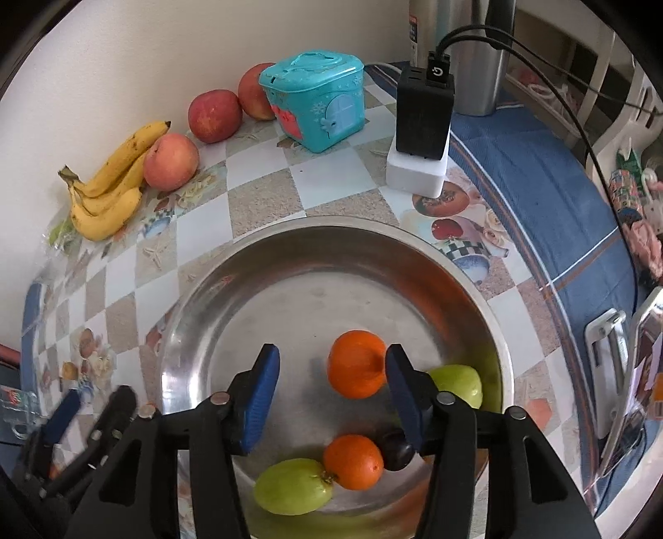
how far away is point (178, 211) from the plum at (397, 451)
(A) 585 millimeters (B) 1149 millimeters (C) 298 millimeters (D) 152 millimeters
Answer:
(C)
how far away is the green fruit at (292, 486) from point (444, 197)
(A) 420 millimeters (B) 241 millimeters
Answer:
(B)
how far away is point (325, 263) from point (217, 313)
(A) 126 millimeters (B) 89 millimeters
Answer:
(B)
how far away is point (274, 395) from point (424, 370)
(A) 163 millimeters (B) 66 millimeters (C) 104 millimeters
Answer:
(C)
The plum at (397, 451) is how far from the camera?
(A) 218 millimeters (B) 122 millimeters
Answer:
(B)
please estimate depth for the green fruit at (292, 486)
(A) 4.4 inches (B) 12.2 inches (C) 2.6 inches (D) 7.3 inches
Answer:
(A)
